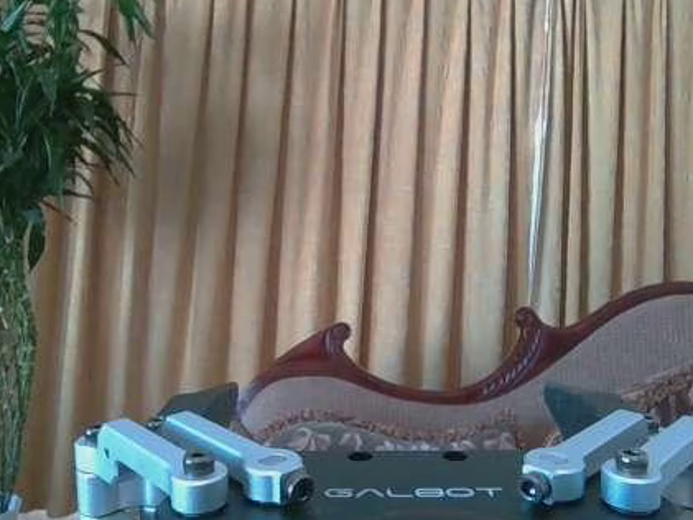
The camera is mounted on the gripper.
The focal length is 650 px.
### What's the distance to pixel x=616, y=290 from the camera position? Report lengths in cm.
248

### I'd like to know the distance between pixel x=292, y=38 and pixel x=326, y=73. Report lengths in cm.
19

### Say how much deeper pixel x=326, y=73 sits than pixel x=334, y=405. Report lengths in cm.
69

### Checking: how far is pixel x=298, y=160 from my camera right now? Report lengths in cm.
251

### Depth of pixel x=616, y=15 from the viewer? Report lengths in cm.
252

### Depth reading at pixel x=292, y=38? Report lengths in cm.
252

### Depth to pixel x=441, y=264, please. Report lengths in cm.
246

